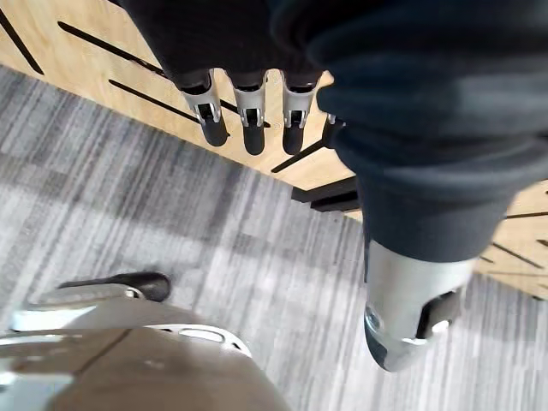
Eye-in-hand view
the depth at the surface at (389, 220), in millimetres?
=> Close to 73 mm.
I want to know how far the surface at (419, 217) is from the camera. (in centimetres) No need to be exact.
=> 7 cm.
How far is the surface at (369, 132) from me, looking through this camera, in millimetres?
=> About 63 mm from the camera.
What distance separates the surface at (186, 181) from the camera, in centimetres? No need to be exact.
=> Approximately 63 cm.
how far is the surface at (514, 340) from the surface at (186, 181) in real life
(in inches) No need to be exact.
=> ~53 in
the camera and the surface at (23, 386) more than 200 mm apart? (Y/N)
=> N
